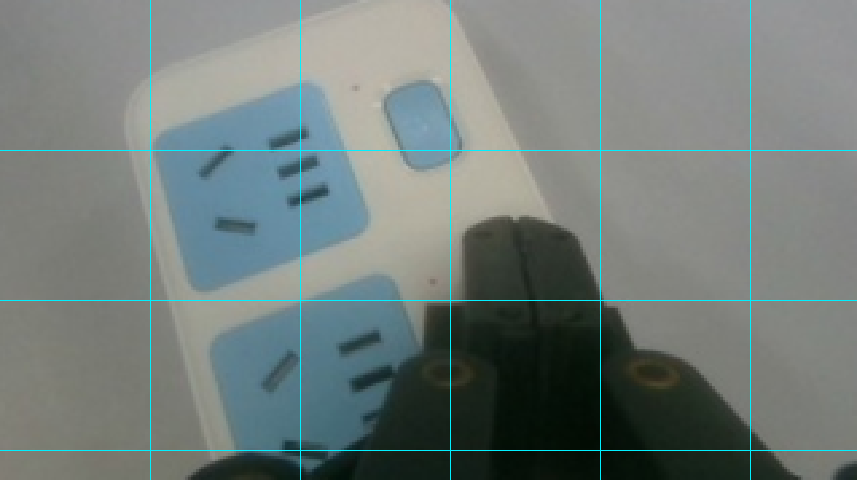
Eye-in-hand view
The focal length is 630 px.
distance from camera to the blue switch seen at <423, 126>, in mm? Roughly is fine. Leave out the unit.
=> 123
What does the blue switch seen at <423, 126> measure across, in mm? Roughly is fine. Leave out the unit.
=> 11
